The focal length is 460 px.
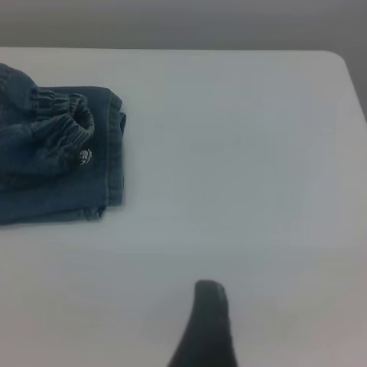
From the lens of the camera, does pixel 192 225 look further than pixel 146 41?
No

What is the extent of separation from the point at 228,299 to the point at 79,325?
0.153 meters

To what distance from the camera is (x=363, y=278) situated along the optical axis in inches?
19.99

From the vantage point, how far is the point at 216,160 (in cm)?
60.8

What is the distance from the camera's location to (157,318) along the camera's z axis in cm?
46.8

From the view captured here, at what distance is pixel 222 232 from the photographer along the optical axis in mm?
537

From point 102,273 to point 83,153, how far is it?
0.502 feet

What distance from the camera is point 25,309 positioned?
0.468m

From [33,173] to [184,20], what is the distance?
0.415 m

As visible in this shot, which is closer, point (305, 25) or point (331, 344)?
point (331, 344)

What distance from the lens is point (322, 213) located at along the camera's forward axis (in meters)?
0.560

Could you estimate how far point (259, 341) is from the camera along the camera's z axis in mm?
458

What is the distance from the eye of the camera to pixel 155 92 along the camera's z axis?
68.9 centimetres

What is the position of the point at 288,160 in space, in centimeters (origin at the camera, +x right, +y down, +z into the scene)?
(13.6, -3.0, 61.2)

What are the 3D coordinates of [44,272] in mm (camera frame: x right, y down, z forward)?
(-150, 96, 495)

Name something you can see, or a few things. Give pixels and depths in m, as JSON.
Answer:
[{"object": "waistband", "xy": [67, 123], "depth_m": 0.519}, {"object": "bare tabletop", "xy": [249, 153], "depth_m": 0.617}]

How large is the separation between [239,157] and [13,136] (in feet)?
0.922
